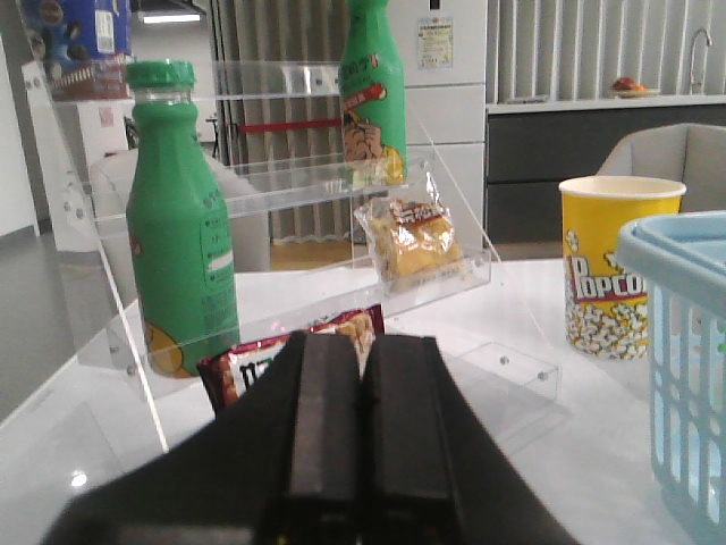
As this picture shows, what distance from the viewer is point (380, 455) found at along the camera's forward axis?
7.7 centimetres

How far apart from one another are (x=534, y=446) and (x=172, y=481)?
44.5 centimetres

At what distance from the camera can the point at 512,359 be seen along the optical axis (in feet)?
1.988

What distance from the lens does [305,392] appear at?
9.3 cm

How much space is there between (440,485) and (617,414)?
0.490 metres

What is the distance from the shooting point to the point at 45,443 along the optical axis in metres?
0.489

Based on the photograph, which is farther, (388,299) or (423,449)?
(388,299)

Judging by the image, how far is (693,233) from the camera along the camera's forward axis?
40.0 centimetres

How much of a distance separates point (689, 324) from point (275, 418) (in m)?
0.308

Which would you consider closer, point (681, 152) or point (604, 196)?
point (604, 196)

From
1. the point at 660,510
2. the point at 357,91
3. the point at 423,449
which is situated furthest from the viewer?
the point at 357,91

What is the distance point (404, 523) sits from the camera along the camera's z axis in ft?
0.228

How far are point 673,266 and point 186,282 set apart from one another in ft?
0.961

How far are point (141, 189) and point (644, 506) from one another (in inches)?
15.82

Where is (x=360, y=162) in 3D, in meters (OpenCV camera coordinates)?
(-0.004, -0.080, 0.529)

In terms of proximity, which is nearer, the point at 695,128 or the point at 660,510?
the point at 660,510

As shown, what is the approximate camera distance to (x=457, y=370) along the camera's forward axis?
1.925 ft

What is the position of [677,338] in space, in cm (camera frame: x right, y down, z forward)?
(19.4, 5.7, 34.7)

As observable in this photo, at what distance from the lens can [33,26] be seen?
1.417 feet

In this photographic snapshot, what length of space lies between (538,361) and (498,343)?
0.199ft

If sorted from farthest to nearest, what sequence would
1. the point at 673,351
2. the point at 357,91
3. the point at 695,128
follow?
the point at 695,128
the point at 357,91
the point at 673,351

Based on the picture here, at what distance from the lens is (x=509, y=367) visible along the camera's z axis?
590mm

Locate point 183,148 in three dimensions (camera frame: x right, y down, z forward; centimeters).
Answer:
(-11.7, -6.4, 36.1)
